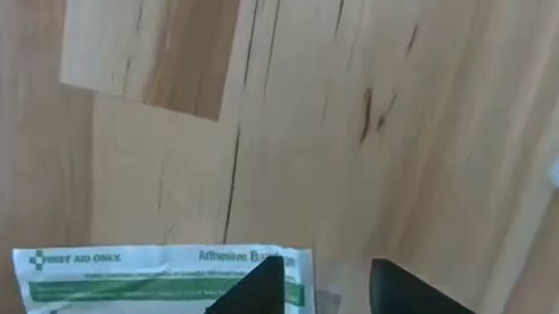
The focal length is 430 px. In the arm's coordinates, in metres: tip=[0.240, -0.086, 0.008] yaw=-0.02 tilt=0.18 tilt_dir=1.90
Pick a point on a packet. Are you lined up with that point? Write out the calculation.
Packet: pixel (133, 300)
Spot straight below the gripper: (332, 263)
Error right in the image ~ -0.063 m
Error up in the image ~ -0.014 m
Image right, in the arm's axes = (cos(yaw), sin(yaw)) = (cos(-0.02), sin(-0.02)) = (1.000, -0.020)
Image up, in the arm's axes = (-sin(yaw), cos(yaw)) = (0.020, 1.000)
Move = error right * image right + error up * image up = -0.063 * (1.000, -0.020) + (-0.014) * (0.020, 1.000) = (-0.063, -0.013) m
Goal = tip + move = (0.240, -0.086) + (-0.063, -0.013) = (0.177, -0.099) m
Length of the move = sqrt((-0.063)**2 + (-0.013)**2) = 0.064 m
Lined up (within 0.02 m)? 0.064 >= 0.02, so no
